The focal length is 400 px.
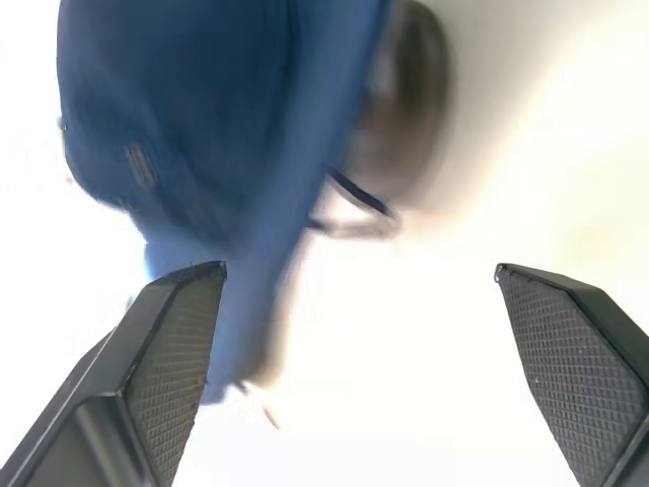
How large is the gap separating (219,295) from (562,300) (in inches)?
2.92

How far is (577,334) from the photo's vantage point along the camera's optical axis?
0.233 ft

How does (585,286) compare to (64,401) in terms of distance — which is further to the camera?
(585,286)

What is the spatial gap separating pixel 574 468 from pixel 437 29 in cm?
26.0

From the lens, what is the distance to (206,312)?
0.09 metres

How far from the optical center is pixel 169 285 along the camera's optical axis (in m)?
0.07

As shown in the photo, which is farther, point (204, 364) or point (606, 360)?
point (204, 364)

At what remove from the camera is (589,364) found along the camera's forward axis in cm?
6.8

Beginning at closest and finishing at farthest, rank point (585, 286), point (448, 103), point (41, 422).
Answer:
point (41, 422)
point (585, 286)
point (448, 103)

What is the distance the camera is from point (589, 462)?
0.223 feet

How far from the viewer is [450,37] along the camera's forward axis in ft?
0.83

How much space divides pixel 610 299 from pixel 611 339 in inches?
0.45

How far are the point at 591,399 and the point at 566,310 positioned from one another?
0.02 metres

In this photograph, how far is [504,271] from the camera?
10.1 centimetres

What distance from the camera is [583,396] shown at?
6.9 cm

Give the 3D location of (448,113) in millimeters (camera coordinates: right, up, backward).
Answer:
(79, 84, -254)

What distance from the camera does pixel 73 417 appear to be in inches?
2.13

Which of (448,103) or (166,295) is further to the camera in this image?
(448,103)

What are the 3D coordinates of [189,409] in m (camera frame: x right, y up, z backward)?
(-0.026, -0.032, -0.076)

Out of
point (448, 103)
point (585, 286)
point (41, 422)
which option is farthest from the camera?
point (448, 103)

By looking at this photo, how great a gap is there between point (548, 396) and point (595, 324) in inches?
0.86

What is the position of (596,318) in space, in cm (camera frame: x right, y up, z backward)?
(4.7, -1.3, -6.8)
